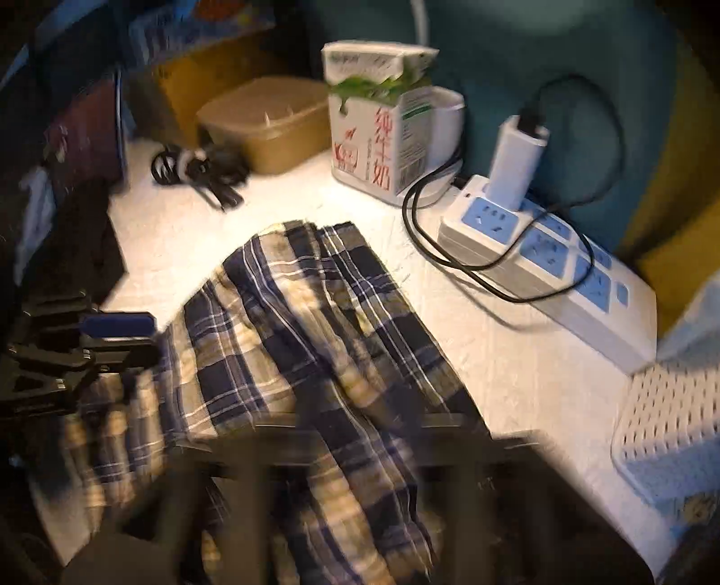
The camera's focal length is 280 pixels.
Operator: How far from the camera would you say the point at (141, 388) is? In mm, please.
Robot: 136
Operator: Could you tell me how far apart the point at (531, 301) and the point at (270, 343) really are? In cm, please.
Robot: 16.0
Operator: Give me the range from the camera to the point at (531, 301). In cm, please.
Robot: 15.5
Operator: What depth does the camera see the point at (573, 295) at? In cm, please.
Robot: 14.2
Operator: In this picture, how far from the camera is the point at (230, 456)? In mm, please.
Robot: 63
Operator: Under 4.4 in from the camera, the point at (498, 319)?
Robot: no
